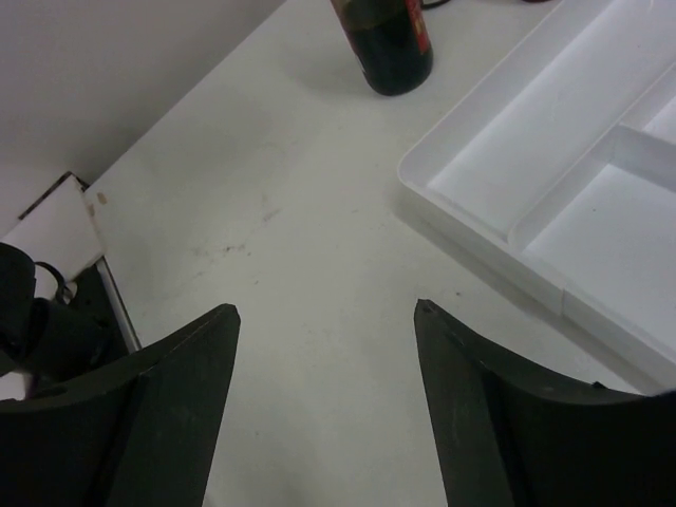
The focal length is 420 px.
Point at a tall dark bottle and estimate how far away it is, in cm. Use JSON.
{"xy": [386, 31], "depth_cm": 32.7}
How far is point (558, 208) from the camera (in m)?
0.253
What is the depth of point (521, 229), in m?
0.236
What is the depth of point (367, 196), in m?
0.335
